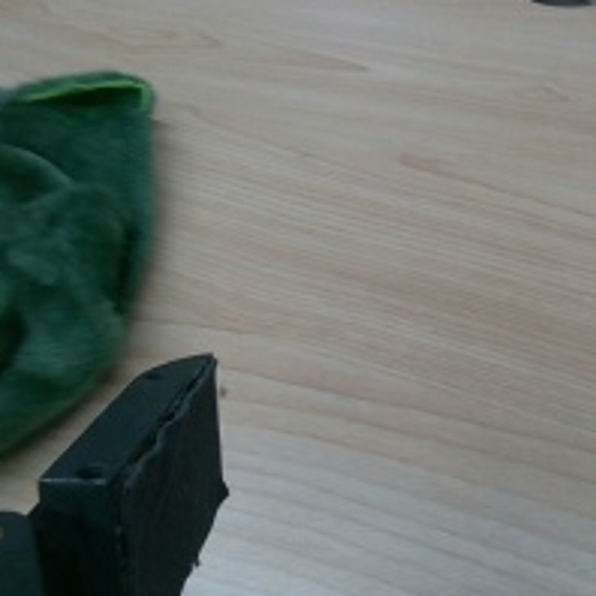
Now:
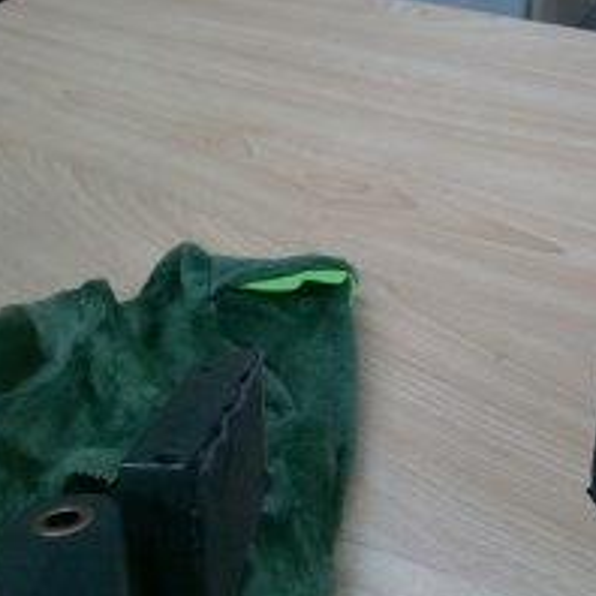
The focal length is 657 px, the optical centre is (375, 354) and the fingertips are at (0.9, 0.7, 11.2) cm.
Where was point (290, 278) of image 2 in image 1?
[75, 86]
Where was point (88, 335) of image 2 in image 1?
out of view
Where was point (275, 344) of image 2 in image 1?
[58, 140]
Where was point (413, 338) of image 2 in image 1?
[217, 150]
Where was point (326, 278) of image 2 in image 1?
[115, 84]
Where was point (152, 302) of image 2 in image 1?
out of view
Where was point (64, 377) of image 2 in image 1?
out of view
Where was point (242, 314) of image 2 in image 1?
[25, 122]
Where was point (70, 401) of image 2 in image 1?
out of view
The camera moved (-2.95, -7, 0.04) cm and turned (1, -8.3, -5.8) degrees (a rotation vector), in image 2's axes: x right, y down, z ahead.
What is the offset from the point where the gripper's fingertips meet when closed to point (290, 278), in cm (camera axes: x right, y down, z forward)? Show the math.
Same point in image 1: (75, 86)
Lens distortion: small
Corrected for the turn = (75, 86) rotated by (-1, 8.3, 5.8) degrees = (211, 90)
Disparity in y = 90 - 278 = -188 px
Pixels from centre = 90 - 354 = -264 px
Depth = (focal length * move down - pixels from centre * move ahead) / disparity = (657 * (-7) - (-264) * 0.04) / (-188) = (-4599 - (-10.56)) / (-188) = -4588.44 / (-188) = 24.4 cm
Right of the camera = (x - centre x) * depth / focal length = (290 - 375) * 24.4 / 657 = -3.2 cm
Down from the camera = (y - centre y) * depth / focal length = (278 - 354) * 24.4 / 657 = -2.8 cm
From the fingertips = (right, down, depth) - fingertips = (-3.2, -2.8, 24.4) - (0.9, 0.7, 11.2) = (-4.1, -3.5, 13.2) cm
Between the fingers? no
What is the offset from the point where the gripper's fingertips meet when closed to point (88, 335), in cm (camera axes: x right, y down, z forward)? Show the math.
Same point in image 1: out of view, so can't triangulate
Depth by eye: about 24.2 cm
Right of the camera = (x - centre x) * depth / focal length = (88 - 375) * 24.2 / 657 = -10.6 cm
Down from the camera = (y - centre y) * depth / focal length = (335 - 354) * 24.2 / 657 = -0.7 cm
From the fingertips = (right, down, depth) - fingertips = (-10.6, -0.7, 24.2) - (0.9, 0.7, 11.2) = (-11.5, -1.4, 13.0) cm
Between the fingers? no
